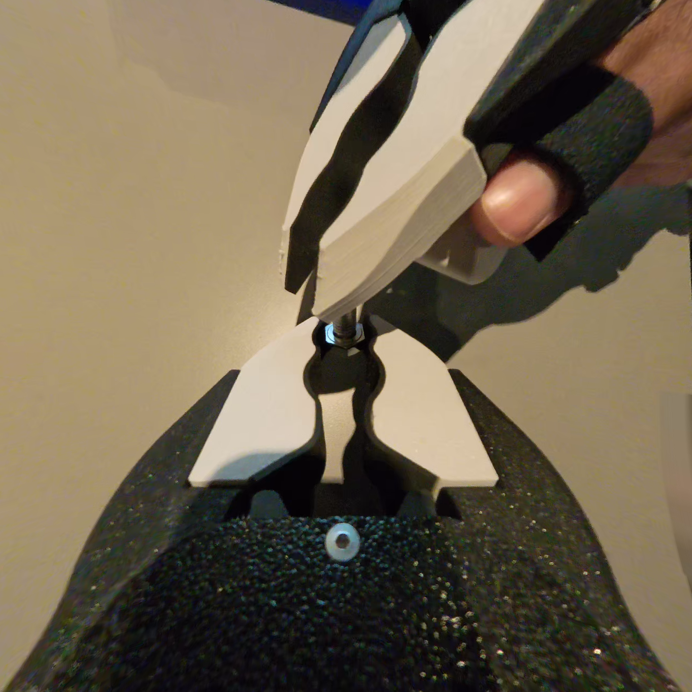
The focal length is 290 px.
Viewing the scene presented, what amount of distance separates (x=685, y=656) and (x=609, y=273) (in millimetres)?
205

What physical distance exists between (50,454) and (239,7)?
1.079ft

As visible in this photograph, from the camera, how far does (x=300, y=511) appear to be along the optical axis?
13.5 cm

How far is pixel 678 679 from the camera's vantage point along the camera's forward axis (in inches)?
5.30

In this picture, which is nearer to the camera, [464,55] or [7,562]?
[464,55]

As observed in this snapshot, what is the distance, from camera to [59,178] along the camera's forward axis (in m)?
0.168

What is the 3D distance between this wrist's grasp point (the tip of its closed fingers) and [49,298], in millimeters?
153

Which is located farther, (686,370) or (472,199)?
(686,370)

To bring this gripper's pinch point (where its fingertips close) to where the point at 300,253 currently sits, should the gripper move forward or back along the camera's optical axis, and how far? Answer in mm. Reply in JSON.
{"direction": "back", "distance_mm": 45}

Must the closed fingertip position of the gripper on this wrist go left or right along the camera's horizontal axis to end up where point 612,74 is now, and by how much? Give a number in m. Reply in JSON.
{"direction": "right", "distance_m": 0.057}

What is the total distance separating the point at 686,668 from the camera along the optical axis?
0.136 meters

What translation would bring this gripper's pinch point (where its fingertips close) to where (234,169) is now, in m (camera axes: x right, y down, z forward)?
(-0.071, -0.102, 0.040)

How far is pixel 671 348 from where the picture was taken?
184 mm

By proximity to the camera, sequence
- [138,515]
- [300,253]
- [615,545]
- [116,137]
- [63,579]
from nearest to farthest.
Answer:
[138,515], [300,253], [63,579], [615,545], [116,137]

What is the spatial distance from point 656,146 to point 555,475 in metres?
0.106

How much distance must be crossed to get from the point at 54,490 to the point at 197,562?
0.134 meters

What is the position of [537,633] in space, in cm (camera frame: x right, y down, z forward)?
(2.7, 4.0, 4.1)

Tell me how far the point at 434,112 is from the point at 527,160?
24 millimetres

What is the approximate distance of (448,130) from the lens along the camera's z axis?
0.061 meters

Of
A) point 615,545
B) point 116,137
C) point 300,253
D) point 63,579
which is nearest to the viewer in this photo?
point 300,253

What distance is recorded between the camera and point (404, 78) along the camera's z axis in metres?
0.086

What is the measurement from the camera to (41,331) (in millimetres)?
144

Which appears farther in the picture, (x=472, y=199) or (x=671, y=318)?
(x=671, y=318)

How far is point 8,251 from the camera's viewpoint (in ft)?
0.502

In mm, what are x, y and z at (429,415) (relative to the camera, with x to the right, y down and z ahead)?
(23, 19, 80)

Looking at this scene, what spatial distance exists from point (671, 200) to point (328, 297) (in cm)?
30.3

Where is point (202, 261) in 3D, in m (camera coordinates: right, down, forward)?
(-0.081, -0.048, 0.165)
